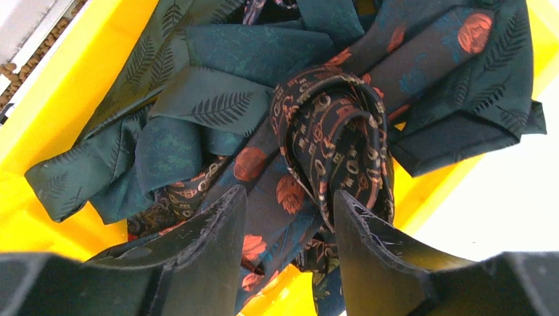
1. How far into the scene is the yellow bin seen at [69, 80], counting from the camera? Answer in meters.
The distance from the camera to the yellow bin seen at [69, 80] is 0.19 meters.
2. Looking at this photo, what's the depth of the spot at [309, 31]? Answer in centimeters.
The spot at [309, 31] is at a depth of 19 centimeters.
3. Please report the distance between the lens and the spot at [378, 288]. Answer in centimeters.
Looking through the camera, the spot at [378, 288] is about 7 centimeters away.
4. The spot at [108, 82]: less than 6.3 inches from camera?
No.
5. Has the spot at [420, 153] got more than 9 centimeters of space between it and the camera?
Yes.
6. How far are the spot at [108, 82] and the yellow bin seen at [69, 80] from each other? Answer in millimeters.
The direct distance between the spot at [108, 82] and the yellow bin seen at [69, 80] works out to 37 millimeters.
